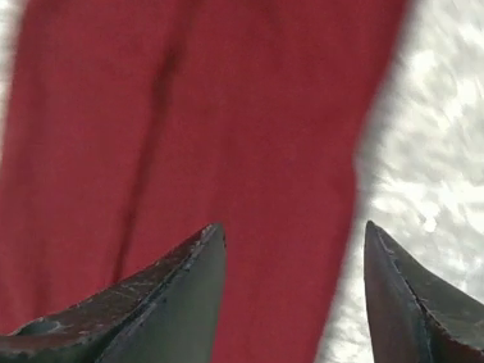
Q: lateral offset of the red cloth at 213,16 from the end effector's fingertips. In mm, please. left by 50
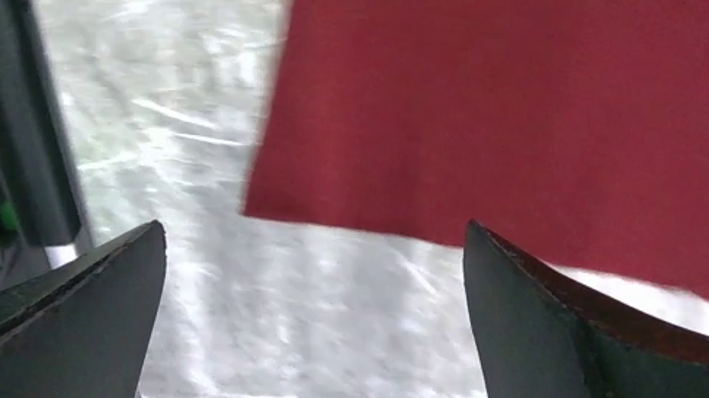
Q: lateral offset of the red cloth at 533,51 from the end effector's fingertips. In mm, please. right by 64
